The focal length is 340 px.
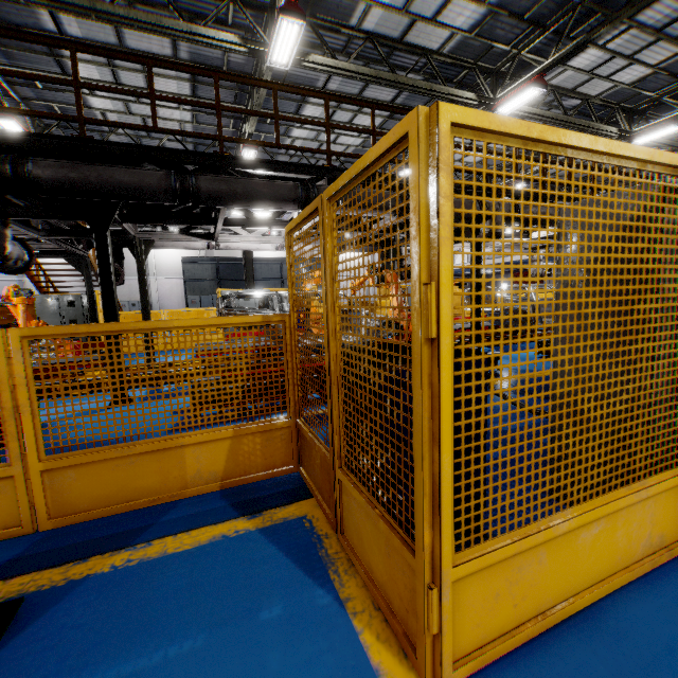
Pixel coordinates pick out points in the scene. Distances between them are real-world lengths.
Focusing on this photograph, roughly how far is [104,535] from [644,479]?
347 centimetres

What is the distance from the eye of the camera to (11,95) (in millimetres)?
11891

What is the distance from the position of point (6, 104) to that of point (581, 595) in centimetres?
1758

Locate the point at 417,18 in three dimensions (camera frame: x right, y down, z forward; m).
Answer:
(2.15, -8.71, 9.22)

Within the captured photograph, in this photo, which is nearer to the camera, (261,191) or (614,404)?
(614,404)

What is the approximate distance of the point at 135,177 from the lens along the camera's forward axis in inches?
196

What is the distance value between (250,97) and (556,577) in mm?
15184

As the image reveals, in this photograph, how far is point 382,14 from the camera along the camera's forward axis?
9.12 m

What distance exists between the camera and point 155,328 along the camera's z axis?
2672mm

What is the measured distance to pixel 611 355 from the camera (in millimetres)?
2178

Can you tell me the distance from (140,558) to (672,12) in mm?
16583

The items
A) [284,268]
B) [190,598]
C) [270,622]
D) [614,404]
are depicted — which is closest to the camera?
[270,622]

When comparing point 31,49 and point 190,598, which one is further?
point 31,49

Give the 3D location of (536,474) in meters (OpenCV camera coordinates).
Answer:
(1.75, 1.20, 3.00)

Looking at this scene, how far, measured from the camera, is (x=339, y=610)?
1.76 meters

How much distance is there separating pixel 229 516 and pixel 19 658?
1203 mm

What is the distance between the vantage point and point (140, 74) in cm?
1110

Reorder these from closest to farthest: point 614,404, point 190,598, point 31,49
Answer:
point 190,598
point 614,404
point 31,49

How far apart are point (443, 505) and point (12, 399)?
2.88 meters

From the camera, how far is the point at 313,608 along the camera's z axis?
178 centimetres

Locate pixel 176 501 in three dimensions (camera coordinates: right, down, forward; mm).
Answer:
(-1346, 1346, 2807)

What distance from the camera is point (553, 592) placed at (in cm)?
165

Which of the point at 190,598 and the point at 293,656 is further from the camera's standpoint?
the point at 190,598
